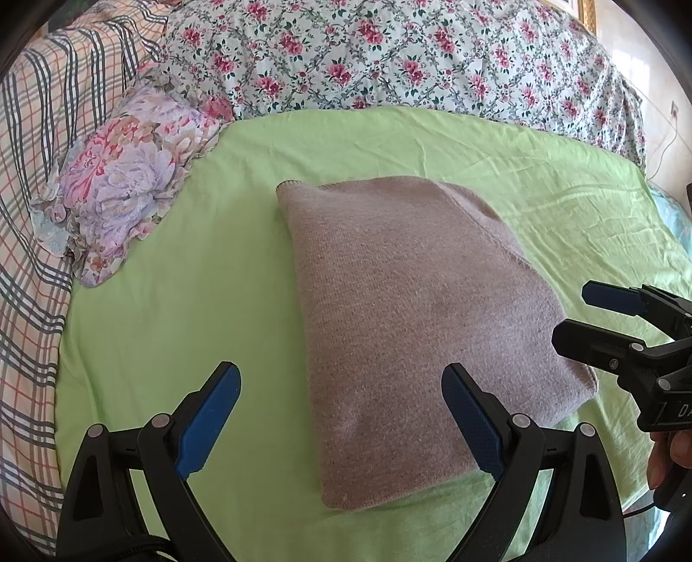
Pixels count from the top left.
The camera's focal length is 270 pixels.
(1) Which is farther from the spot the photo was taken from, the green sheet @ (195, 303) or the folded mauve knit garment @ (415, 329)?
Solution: The green sheet.
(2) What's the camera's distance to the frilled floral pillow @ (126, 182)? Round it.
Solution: Roughly 32cm.
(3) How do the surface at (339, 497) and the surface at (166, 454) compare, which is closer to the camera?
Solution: The surface at (166, 454).
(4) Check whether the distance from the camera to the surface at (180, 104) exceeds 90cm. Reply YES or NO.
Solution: NO.
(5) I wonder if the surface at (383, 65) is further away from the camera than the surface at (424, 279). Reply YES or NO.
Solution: YES.
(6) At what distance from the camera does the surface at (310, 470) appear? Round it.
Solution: Roughly 16cm.
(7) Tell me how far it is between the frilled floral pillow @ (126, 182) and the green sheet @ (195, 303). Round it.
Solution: Roughly 29cm.
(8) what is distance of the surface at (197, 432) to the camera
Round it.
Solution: Roughly 7cm.
